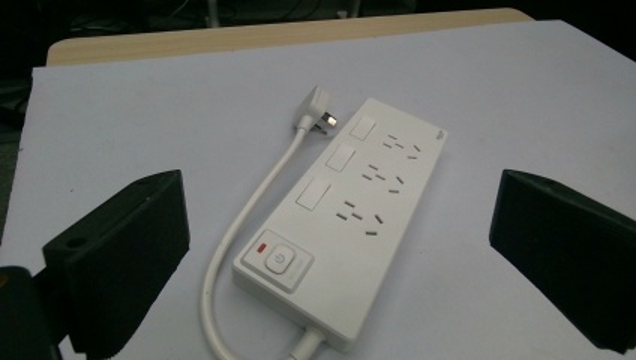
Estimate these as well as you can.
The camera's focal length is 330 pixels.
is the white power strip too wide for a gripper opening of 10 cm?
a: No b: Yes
a: No
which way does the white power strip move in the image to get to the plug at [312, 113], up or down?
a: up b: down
a: up
